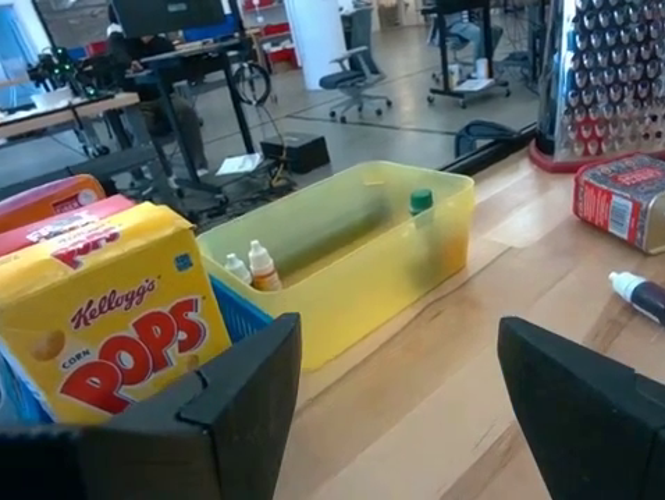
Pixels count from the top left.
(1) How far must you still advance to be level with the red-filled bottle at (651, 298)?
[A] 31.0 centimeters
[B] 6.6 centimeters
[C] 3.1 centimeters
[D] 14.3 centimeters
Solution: D
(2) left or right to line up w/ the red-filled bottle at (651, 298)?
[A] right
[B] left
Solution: A
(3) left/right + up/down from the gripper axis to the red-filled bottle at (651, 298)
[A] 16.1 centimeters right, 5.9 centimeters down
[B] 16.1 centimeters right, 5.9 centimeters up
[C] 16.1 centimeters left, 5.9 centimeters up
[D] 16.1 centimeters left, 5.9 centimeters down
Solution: A
